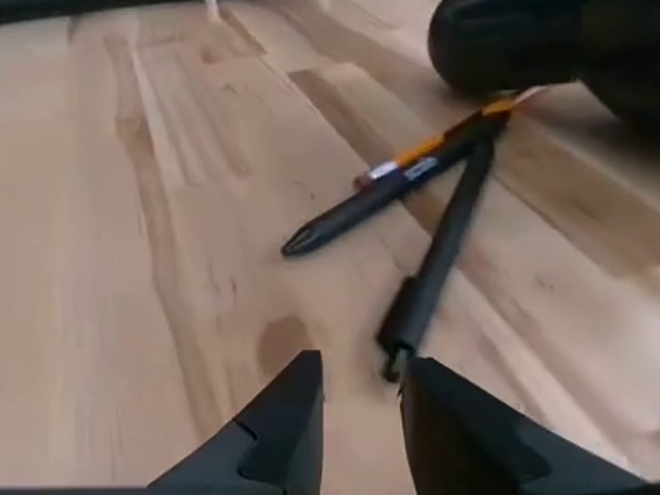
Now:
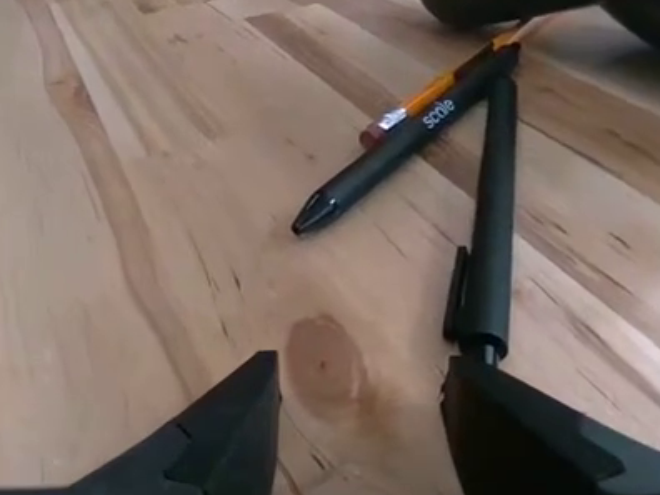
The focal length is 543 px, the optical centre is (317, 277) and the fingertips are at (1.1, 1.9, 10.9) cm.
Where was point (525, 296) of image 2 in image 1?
[452, 319]
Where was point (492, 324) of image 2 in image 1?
[409, 334]
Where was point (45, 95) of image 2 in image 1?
[115, 131]
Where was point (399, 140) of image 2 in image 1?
[382, 188]
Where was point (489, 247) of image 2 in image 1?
[427, 278]
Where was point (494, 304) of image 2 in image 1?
[415, 319]
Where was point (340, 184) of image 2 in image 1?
[327, 220]
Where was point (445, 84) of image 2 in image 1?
[436, 142]
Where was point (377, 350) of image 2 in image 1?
[328, 350]
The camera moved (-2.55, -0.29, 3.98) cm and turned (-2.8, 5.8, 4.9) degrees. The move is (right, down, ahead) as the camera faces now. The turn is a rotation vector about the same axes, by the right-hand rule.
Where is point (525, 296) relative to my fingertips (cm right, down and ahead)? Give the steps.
In image 1: (452, 319)
Lens distortion: small
Without the rotation = (452, 319) rotated by (2.8, -5.8, -4.9) degrees = (397, 283)
Disparity in x = 397 - 525 = -128 px
Pixels from centre = 397 - 317 = 80 px
Depth = (focal length * move right - pixels from centre * move ahead) / disparity = (543 * (-2.55) - 80 * 3.98) / (-128) = (-1384.65 - 318.4) / (-128) = -1703.05 / (-128) = 13.3 cm
Right of the camera = (x - centre x) * depth / focal length = (525 - 317) * 13.3 / 543 = 5.1 cm
Down from the camera = (y - centre y) * depth / focal length = (296 - 277) * 13.3 / 543 = 0.5 cm
Offset = (right, down, depth) - fingertips = (5.1, 0.5, 13.3) - (1.1, 1.9, 10.9) = (4.0, -1.4, 2.4) cm
If I closed now, would that point be between the fingertips? no
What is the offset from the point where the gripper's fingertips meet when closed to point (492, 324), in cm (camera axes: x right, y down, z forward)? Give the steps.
In image 1: (409, 334)
Lens distortion: small
Without the rotation = (409, 334) rotated by (2.8, -5.8, -4.9) degrees = (356, 301)
Disparity in x = 356 - 492 = -136 px
Pixels from centre = 356 - 317 = 39 px
Depth = (focal length * move right - pixels from centre * move ahead) / disparity = (543 * (-2.55) - 39 * 3.98) / (-136) = (-1384.65 - 155.22) / (-136) = -1539.87 / (-136) = 11.3 cm
Right of the camera = (x - centre x) * depth / focal length = (492 - 317) * 11.3 / 543 = 3.6 cm
Down from the camera = (y - centre y) * depth / focal length = (324 - 277) * 11.3 / 543 = 1.0 cm
Offset = (right, down, depth) - fingertips = (3.6, 1.0, 11.3) - (1.1, 1.9, 10.9) = (2.5, -0.9, 0.4) cm
If I closed now, would that point be between the fingertips? maybe
